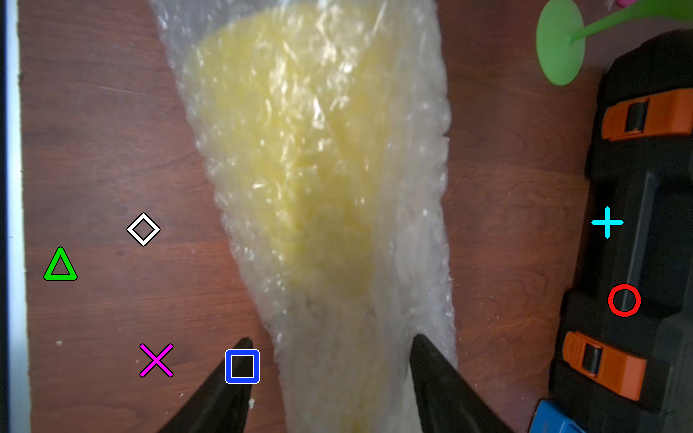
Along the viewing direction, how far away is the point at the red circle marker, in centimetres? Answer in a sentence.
The point at the red circle marker lies at roughly 22cm from the camera.

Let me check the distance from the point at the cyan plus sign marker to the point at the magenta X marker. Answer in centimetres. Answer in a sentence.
The segment joining the point at the cyan plus sign marker and the point at the magenta X marker has a length of 40cm.

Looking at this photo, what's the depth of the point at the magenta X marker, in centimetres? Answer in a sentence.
Relative to the camera, the point at the magenta X marker sits at a depth of 13cm.

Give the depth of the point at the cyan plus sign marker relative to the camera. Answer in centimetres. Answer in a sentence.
Seen from the camera, the point at the cyan plus sign marker lies at a depth of 25cm.

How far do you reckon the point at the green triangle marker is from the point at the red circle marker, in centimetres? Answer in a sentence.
The vector from the point at the green triangle marker to the point at the red circle marker has a length of 41cm.

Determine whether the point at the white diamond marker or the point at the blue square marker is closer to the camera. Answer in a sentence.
Between the point at the white diamond marker and the point at the blue square marker, the one that comes first in depth is the point at the blue square marker.

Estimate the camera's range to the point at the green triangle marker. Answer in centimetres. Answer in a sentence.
The distance between the camera and the point at the green triangle marker comes out to 11cm.

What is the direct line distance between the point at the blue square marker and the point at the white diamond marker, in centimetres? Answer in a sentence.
A string stretched from the point at the blue square marker to the point at the white diamond marker would measure 9cm.

